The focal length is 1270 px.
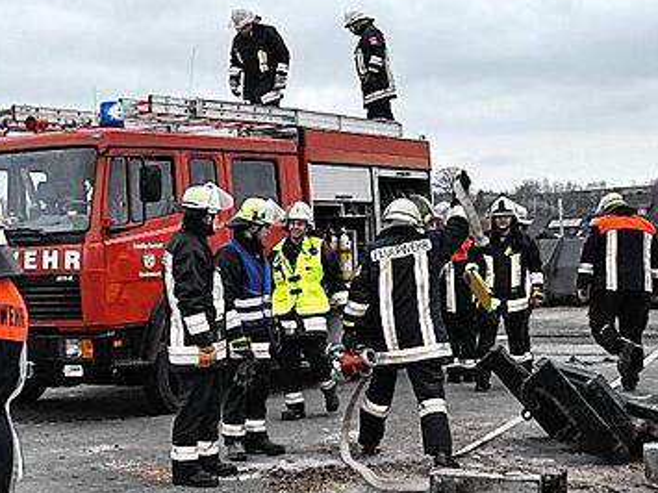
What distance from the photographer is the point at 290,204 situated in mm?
12549

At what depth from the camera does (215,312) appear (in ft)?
27.2

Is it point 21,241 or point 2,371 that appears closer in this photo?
point 2,371

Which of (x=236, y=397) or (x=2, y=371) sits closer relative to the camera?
(x=2, y=371)

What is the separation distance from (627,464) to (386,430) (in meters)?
2.14

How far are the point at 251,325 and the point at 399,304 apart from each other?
1.33 m

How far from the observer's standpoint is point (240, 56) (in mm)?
14343

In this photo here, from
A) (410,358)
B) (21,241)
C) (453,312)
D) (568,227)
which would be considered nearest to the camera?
(410,358)

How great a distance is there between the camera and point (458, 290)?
12715mm

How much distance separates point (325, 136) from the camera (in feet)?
44.0

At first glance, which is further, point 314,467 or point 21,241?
point 21,241

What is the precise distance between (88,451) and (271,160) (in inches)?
168

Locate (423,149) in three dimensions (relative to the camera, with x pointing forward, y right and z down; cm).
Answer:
(1551, 114, -118)

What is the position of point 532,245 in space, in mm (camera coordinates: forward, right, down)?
(12430, 1950, -11)

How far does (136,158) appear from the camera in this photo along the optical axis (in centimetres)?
1077

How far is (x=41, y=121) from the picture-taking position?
11.3m

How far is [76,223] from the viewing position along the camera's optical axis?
1038 centimetres

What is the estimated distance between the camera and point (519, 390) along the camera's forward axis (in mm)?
8924

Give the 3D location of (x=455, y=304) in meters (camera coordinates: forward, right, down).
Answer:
(12.75, 1.24, 0.58)

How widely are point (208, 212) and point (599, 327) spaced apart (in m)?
5.19

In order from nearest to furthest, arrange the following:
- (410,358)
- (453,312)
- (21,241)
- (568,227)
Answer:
(410,358) → (21,241) → (453,312) → (568,227)

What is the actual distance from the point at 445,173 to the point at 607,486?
6648 millimetres

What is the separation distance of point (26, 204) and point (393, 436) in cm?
365
